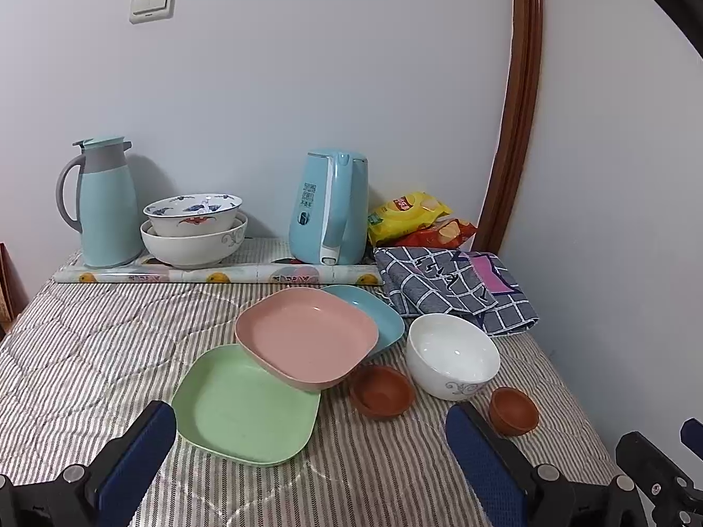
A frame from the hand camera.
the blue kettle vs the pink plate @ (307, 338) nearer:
The pink plate.
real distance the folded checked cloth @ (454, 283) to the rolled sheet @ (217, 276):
39.2 centimeters.
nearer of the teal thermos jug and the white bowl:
The white bowl.
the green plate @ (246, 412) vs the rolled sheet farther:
The rolled sheet.
